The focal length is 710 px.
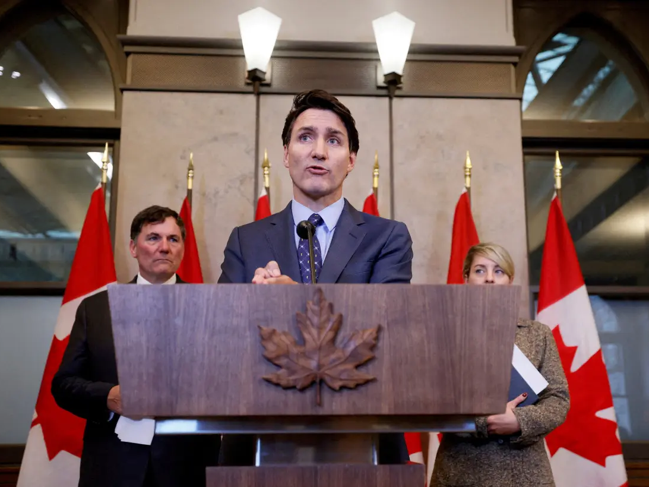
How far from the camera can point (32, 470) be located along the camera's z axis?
9.98 feet

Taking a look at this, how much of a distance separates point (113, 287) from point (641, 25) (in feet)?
13.6

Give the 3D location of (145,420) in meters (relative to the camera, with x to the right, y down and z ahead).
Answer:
(-0.55, 0.55, 2.19)

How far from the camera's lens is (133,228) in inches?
107

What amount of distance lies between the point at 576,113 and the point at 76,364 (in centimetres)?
326

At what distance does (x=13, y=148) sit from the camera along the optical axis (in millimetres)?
4015

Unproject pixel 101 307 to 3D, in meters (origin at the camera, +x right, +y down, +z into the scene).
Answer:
(-0.77, 0.22, 2.44)

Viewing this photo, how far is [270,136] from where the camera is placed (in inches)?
147

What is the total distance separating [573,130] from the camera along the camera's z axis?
413cm

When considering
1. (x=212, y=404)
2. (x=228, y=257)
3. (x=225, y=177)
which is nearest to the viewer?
(x=212, y=404)

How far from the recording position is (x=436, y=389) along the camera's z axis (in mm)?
1097

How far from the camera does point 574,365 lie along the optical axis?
3269mm

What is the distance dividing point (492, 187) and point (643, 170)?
110cm

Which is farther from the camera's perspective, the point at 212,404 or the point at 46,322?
the point at 46,322

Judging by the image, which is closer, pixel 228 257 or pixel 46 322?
pixel 228 257

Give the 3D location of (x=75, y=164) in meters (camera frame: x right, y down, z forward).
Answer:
(-1.41, -0.44, 4.01)

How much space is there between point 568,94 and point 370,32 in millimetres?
1299

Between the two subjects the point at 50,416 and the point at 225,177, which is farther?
the point at 225,177

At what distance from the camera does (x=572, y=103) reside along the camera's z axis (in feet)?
14.1

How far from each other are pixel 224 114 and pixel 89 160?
86 centimetres

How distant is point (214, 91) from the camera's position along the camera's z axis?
3.78 m

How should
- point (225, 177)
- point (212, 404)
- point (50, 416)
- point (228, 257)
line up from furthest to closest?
point (225, 177) → point (50, 416) → point (228, 257) → point (212, 404)

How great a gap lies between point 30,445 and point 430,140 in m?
2.45
